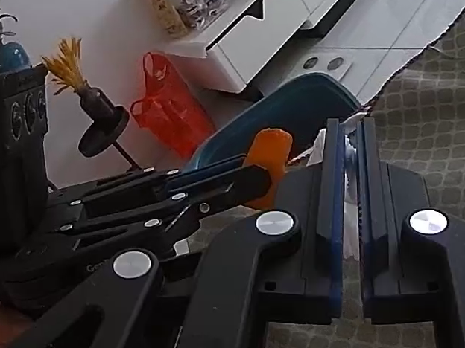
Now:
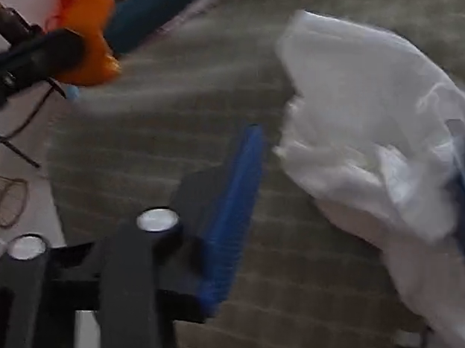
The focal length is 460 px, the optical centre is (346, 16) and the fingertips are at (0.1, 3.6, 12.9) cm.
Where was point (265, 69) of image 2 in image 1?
[408, 196]
